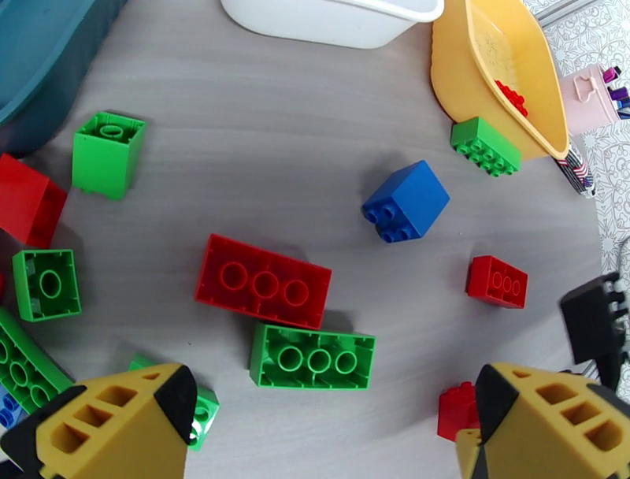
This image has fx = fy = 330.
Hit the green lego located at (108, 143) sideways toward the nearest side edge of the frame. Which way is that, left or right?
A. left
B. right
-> A
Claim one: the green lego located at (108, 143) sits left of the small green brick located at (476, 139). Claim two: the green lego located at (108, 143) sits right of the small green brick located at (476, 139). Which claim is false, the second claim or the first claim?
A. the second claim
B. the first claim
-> A
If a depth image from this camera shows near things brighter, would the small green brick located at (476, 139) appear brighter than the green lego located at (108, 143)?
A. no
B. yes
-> A
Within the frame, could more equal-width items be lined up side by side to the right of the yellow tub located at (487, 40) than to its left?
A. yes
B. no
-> B
